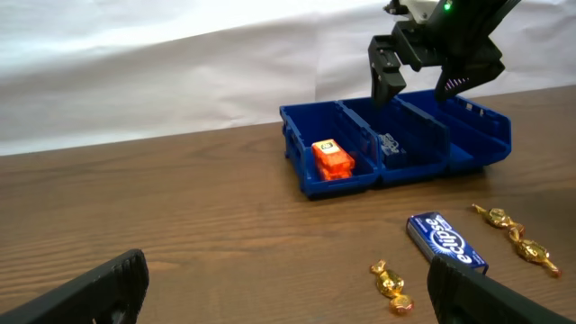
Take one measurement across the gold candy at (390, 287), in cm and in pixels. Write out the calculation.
True size ≈ 2.2 cm
Edge pixels: (382, 293), (402, 280)
Size in pixels = √((402 − 382)² + (293 − 280)²) = 24 px
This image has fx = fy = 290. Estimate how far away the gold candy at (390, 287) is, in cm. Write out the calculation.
Depth = focal length × true size / size in pixels = 290 × 2.2 / 24 = 26.6 cm
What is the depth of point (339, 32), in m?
0.559
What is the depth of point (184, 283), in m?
0.292
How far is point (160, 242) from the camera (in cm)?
34.3
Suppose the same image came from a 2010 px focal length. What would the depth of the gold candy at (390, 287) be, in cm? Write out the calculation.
Depth = focal length × true size / size in pixels = 2010 × 2.2 / 24 = 184.2 cm
